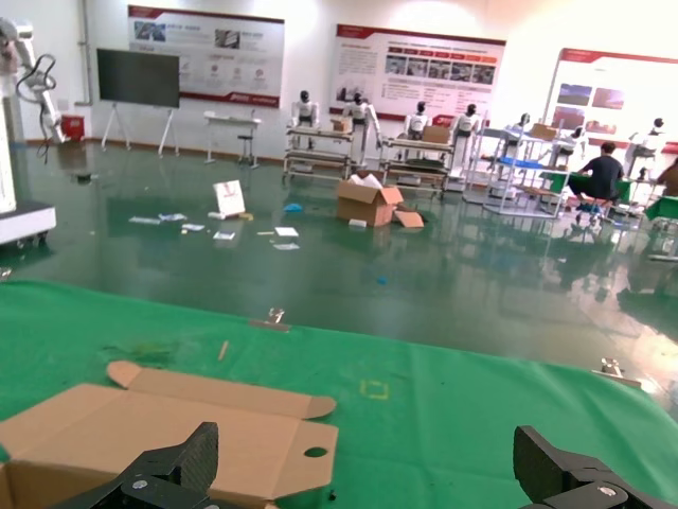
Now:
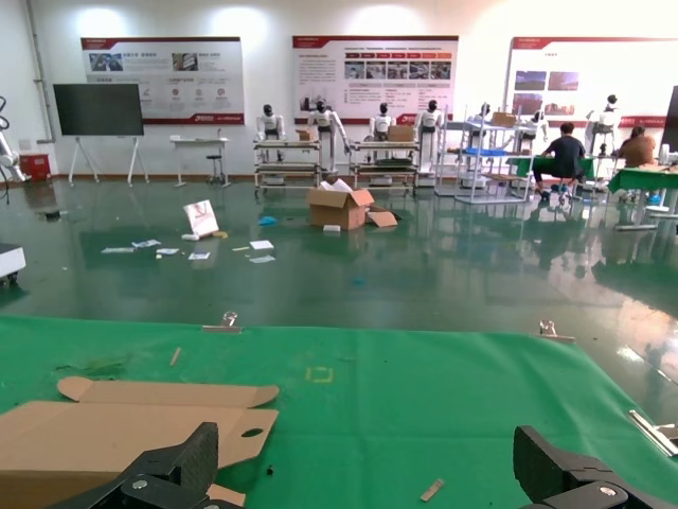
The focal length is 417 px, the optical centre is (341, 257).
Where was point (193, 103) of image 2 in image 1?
[230, 81]
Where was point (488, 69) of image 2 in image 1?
[533, 78]
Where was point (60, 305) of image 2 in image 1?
[85, 269]
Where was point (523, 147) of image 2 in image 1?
[559, 163]
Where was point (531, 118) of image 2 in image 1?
[571, 133]
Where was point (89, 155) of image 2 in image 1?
[123, 122]
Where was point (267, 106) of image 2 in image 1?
[304, 92]
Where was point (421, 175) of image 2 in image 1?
[450, 179]
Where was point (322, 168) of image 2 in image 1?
[352, 160]
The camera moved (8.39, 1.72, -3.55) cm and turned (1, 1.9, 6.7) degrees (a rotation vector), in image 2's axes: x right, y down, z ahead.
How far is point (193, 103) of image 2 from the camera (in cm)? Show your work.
In image 1: (230, 81)
Lens distortion: small
With the camera's turn undone = (230, 81) rotated by (-1, -1.9, -6.7) degrees = (196, 103)
Shift in x = 196 - 193 = 3 px, too small to triangulate
Depth ≈ 710.2 cm
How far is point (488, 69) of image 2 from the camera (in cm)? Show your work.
In image 1: (533, 78)
Lens distortion: small
With the camera's turn undone = (533, 78) rotated by (-1, -1.9, -6.7) degrees = (494, 69)
Shift in x = 494 - 488 = 6 px, too small to triangulate
Depth ≈ 675.3 cm
